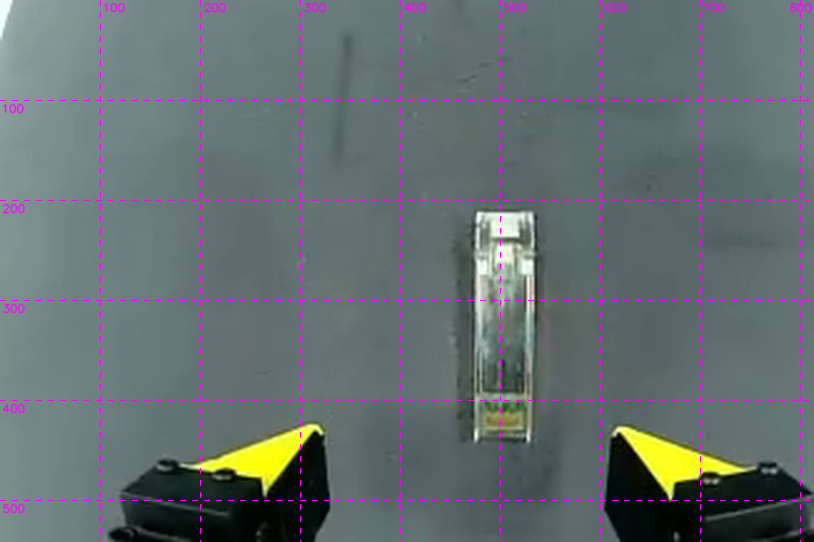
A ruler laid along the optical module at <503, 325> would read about 5.8 centimeters.
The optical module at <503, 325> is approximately 1.6 centimeters in width.
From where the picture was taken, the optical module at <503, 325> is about 13.0 centimeters away.
